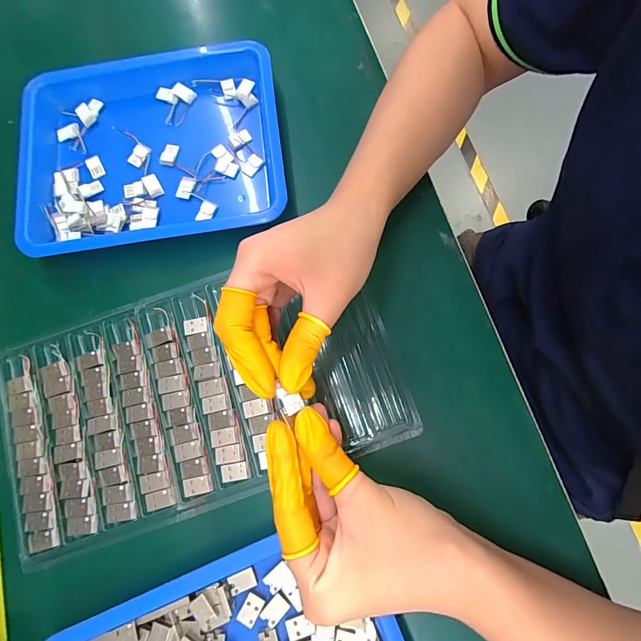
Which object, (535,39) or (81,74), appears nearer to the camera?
(535,39)

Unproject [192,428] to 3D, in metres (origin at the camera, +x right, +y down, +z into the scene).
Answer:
(-0.092, 0.078, 0.271)

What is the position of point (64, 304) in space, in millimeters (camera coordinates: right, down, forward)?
(-214, -13, 312)

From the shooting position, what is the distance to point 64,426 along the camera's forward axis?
0.907 feet

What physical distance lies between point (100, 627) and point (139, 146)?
1.152 feet

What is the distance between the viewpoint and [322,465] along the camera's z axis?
0.19 m

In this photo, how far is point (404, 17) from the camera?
123.3cm

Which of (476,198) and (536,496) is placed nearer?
(536,496)

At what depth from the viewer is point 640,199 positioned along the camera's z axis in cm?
20.3

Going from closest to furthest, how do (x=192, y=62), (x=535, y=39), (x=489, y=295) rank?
(x=535, y=39), (x=192, y=62), (x=489, y=295)

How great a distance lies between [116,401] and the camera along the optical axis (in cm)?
27.9

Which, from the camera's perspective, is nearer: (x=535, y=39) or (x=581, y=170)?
(x=535, y=39)

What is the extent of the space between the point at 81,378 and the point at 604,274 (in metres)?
0.38

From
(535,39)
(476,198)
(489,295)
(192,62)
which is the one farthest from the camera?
(476,198)

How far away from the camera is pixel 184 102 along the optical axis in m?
0.33

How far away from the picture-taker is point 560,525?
25.1 cm

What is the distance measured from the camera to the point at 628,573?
0.94m

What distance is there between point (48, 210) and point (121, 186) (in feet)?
0.20

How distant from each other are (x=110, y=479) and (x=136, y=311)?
0.404 ft

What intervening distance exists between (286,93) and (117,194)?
17.5 centimetres

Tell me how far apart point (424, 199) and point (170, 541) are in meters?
0.32

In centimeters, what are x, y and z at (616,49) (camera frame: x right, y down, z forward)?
(16.9, -15.5, 20.8)

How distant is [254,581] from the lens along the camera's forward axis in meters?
0.25
